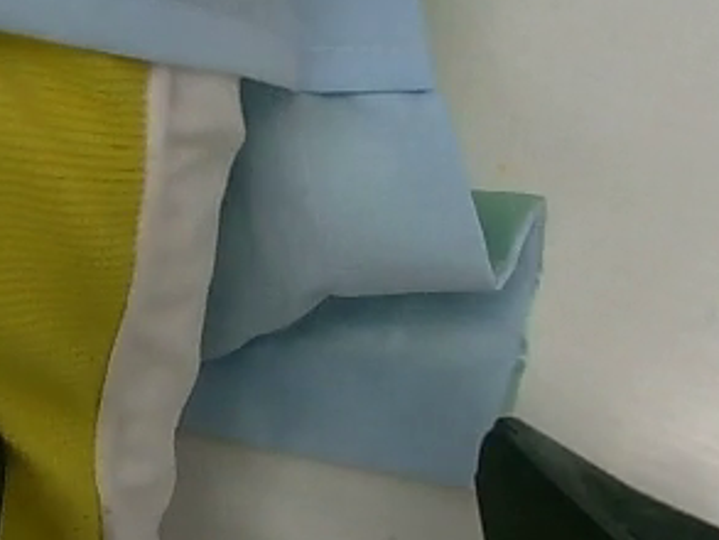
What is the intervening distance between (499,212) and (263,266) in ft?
0.21

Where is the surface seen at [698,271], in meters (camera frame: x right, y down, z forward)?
(0.072, 0.000, 0.217)

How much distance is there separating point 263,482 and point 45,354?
0.343 ft

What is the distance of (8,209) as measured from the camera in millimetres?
128

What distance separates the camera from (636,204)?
0.22 m

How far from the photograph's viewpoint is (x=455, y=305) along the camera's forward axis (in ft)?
0.75

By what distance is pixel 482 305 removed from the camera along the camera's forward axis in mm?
226

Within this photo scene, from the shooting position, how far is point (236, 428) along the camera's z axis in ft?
0.77

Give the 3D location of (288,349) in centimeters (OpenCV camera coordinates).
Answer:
(-1.8, 1.9, 23.4)

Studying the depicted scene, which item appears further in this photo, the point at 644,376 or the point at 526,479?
the point at 644,376

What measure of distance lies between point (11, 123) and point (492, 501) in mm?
87

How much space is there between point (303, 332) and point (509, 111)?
7.2 cm

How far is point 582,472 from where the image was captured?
0.12 metres

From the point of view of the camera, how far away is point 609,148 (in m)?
0.23

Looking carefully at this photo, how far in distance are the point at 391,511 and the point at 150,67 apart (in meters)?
0.12

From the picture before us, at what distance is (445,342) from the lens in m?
0.23

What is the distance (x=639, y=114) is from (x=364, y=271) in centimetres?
8.0

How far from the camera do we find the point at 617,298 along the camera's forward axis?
0.22 meters

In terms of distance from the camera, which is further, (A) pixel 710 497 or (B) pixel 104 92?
(A) pixel 710 497

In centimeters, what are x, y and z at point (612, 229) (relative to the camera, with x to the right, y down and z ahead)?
(5.6, -0.9, 22.4)

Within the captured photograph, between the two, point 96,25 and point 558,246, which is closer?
point 96,25
